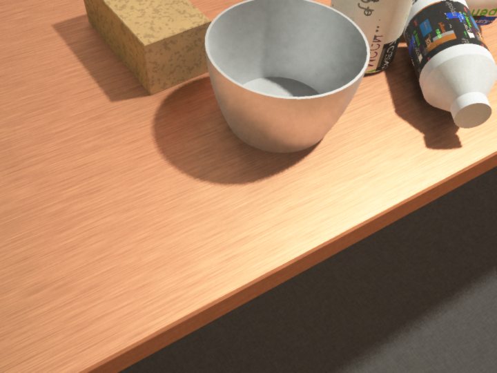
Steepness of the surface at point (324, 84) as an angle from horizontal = 71 degrees
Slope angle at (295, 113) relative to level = 83 degrees
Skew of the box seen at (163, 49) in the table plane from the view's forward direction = 39 degrees
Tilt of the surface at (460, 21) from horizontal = 2 degrees
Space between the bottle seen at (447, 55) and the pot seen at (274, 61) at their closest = 0.068 meters
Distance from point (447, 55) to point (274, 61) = 0.154 meters
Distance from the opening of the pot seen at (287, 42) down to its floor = 0.074 meters
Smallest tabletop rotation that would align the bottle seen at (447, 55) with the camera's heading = 4 degrees
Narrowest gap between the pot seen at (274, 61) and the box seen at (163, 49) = 0.022 meters
